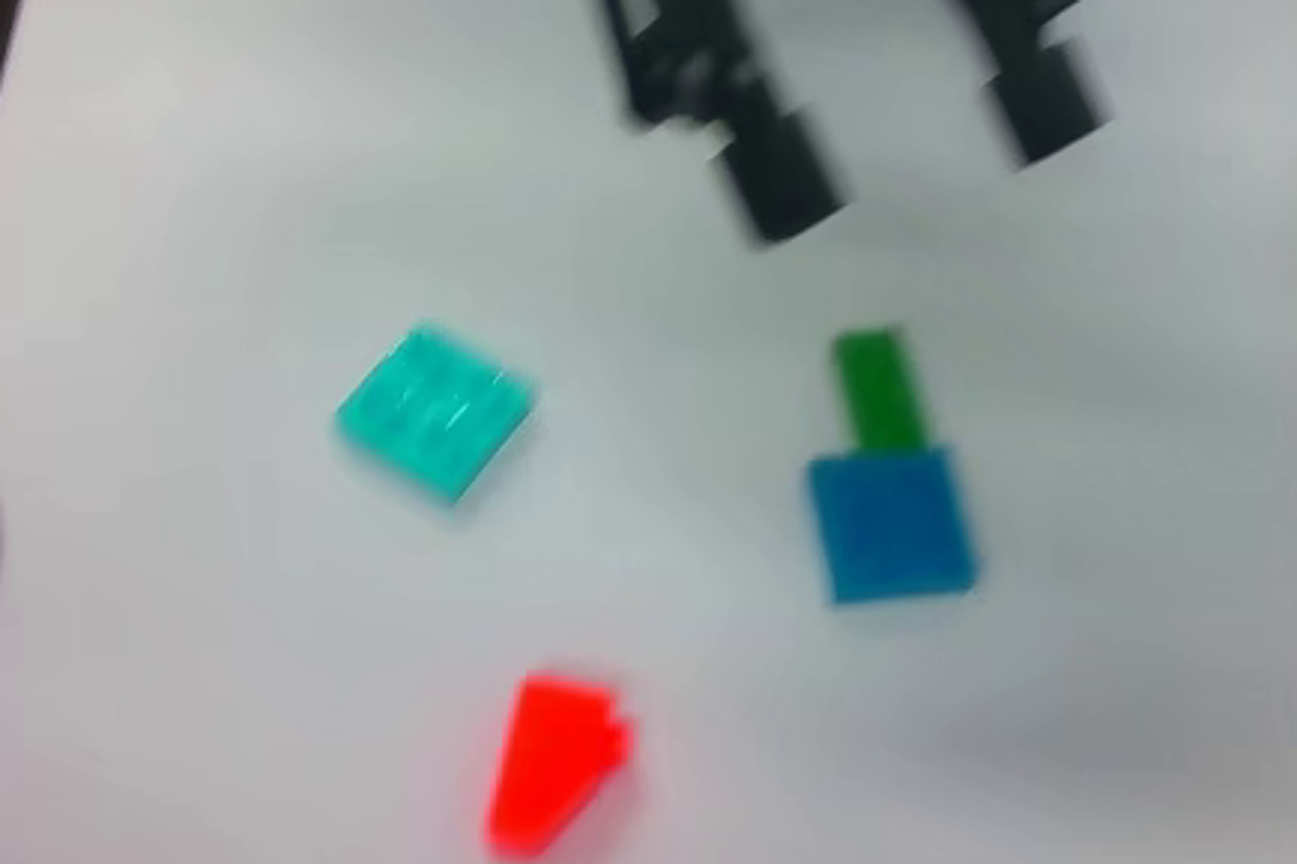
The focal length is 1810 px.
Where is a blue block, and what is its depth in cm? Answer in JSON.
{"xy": [895, 539], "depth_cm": 38.7}
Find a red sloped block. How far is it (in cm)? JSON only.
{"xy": [569, 733], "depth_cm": 35.5}
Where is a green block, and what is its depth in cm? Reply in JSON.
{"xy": [877, 378], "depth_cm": 41.7}
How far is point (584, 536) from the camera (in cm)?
39.2
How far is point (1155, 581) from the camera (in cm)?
39.4
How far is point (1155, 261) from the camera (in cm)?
44.0
